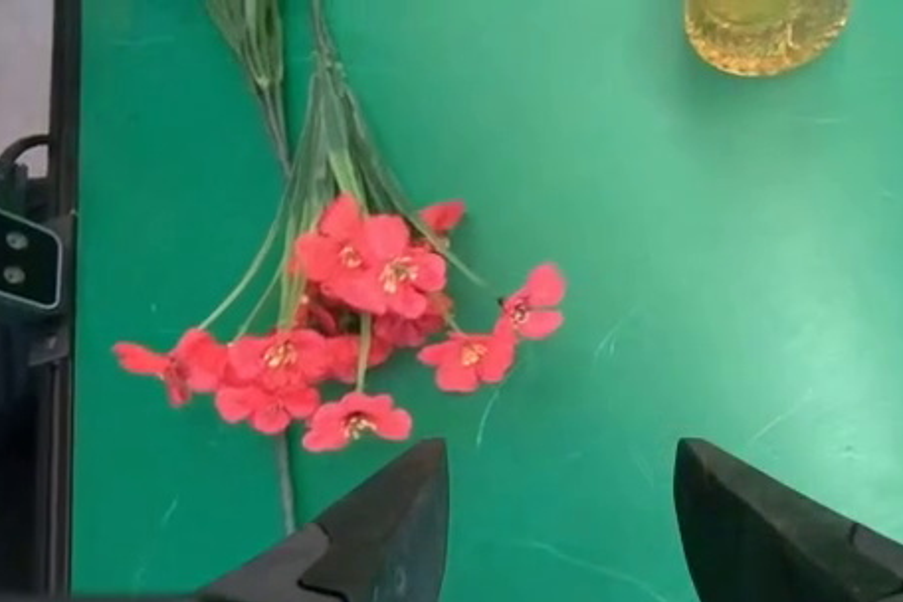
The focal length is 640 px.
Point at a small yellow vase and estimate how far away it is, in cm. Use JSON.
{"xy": [757, 38], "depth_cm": 23.3}
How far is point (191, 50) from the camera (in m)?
0.341
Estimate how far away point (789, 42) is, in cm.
23.5
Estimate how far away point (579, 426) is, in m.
0.243
